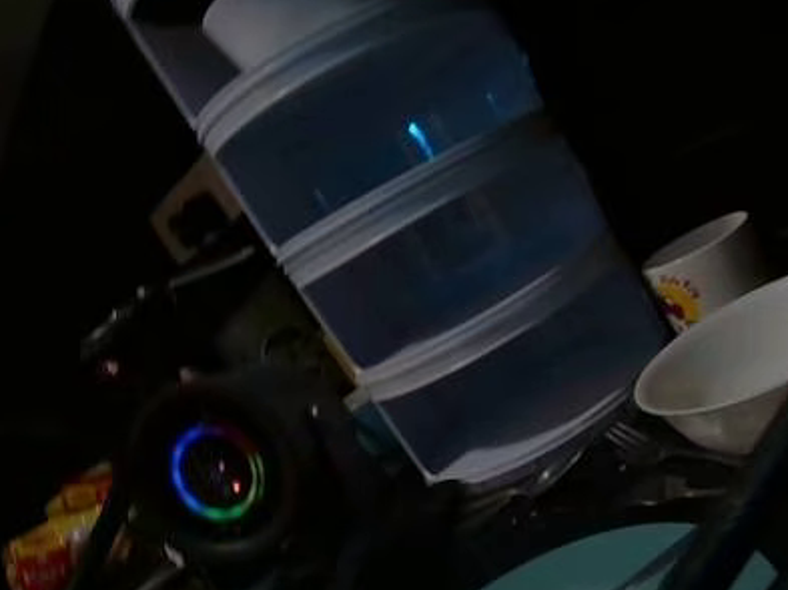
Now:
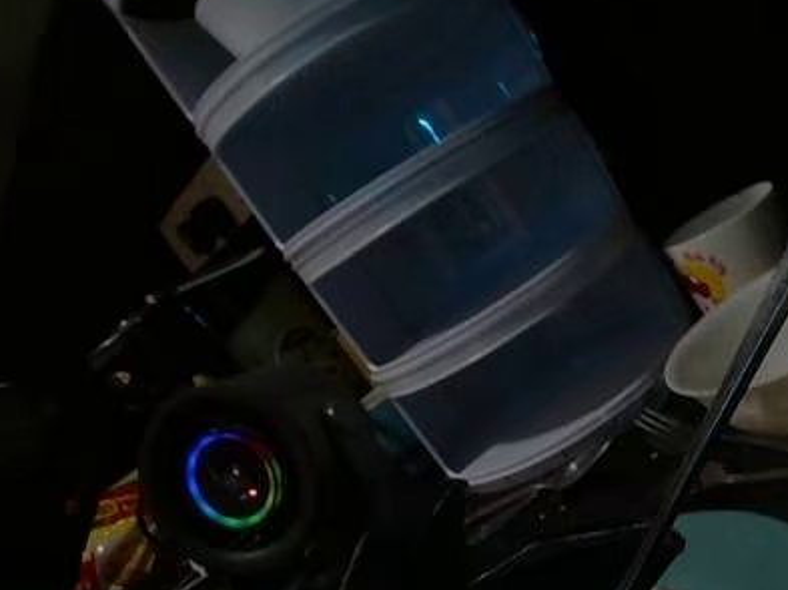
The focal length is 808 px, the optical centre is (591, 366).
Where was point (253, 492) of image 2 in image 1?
[236, 486]
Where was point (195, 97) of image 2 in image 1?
[198, 106]
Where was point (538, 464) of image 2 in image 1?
[512, 471]
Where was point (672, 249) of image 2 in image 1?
[650, 272]
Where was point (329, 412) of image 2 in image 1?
[313, 411]
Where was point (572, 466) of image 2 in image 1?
[544, 474]
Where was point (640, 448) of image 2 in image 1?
[610, 460]
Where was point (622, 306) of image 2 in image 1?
[600, 322]
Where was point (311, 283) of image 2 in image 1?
[302, 288]
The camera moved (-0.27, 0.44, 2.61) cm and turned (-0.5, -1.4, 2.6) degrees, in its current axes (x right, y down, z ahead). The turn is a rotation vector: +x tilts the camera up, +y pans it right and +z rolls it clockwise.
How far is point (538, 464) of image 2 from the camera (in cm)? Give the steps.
Same point in image 1: (512, 471)
Lens distortion: small
With the camera's turn undone = (512, 471) rotated by (0.5, 1.4, -2.6) degrees = (537, 467)
Parallax in y = 467 - 464 = 3 px, too small to triangulate
Estimated depth ≈ 53.5 cm
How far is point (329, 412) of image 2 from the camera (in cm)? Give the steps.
Same point in image 1: (313, 411)
Lens distortion: small
With the camera's turn undone = (313, 411) rotated by (0.5, 1.4, -2.6) degrees = (337, 416)
Parallax in x = 337 - 329 = 8 px, too small to triangulate
Estimated depth ≈ 58.8 cm
